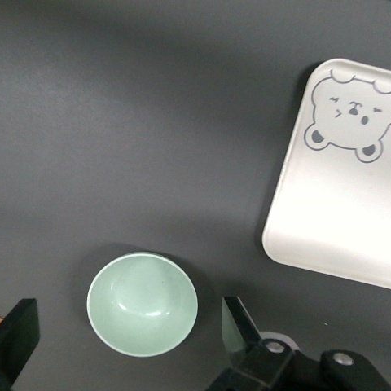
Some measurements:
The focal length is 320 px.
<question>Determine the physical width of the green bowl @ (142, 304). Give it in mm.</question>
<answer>134</answer>
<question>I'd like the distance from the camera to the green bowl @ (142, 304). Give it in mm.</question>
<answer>425</answer>
